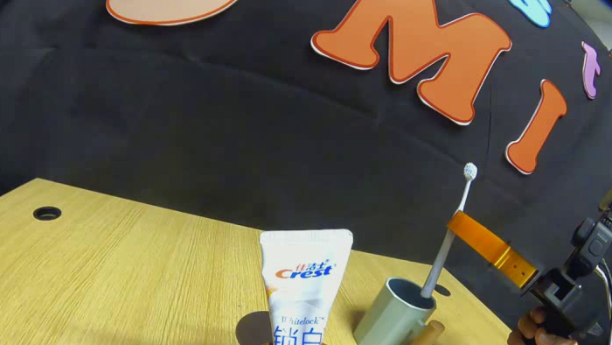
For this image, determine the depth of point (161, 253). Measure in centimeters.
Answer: Point (161, 253) sits about 38 centimeters away.
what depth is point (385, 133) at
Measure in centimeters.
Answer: About 54 centimeters from the camera.
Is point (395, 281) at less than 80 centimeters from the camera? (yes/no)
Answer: yes
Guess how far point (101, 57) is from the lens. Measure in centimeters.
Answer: 37 centimeters from the camera.
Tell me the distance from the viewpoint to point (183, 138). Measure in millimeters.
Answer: 480 millimeters.
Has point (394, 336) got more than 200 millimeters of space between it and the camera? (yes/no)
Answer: yes
